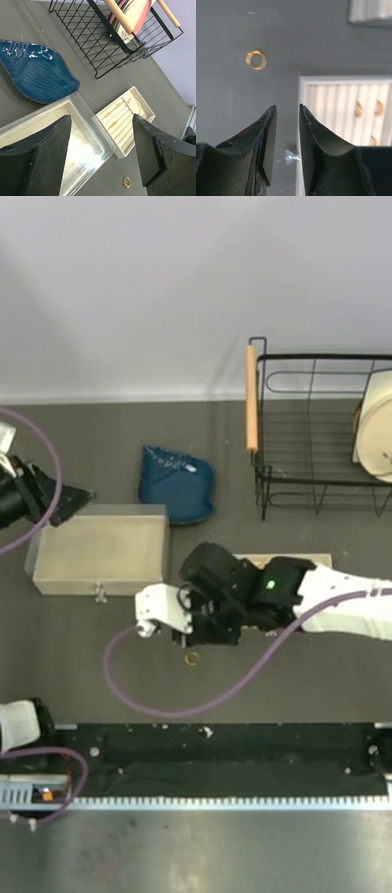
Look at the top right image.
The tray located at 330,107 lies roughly 11.5 cm from the fingertips.
